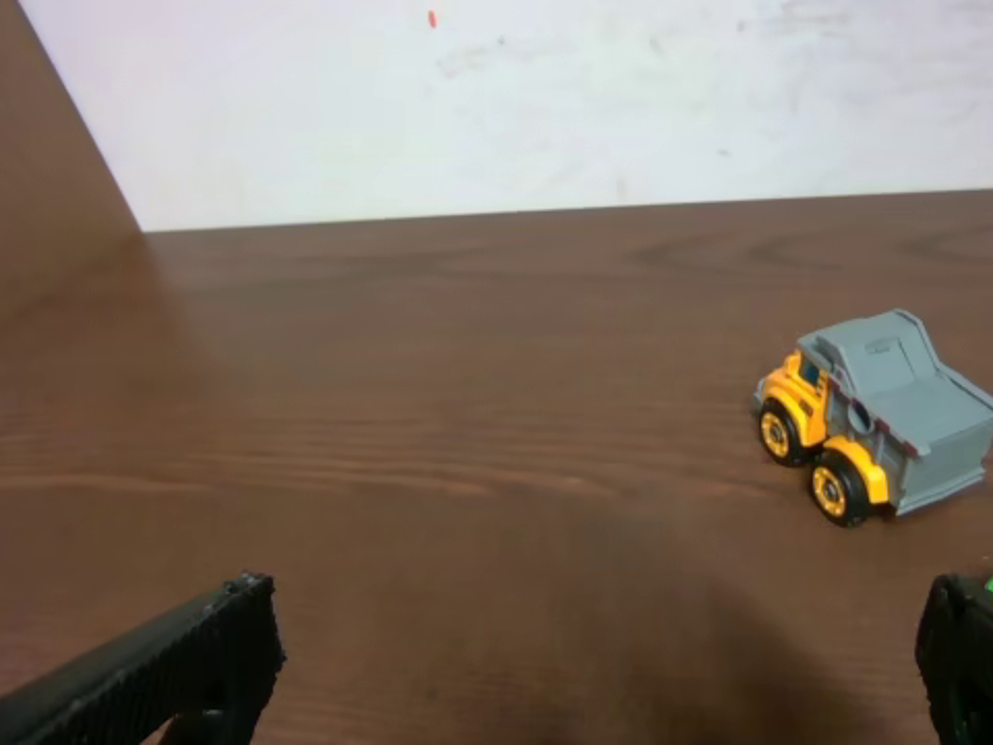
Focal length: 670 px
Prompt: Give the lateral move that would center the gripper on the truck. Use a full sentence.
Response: Lining my fingers up with the truck takes a sideways move of 11.5 cm to the right.

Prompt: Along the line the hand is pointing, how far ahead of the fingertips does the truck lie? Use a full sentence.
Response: The truck lies ahead of the gripper tips, along the gripper axis, by 16.0 cm.

